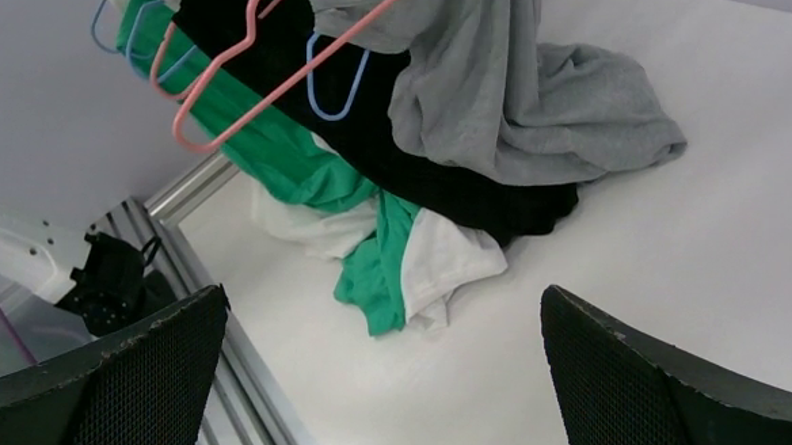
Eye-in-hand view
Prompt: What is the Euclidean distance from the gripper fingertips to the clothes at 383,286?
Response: 0.388m

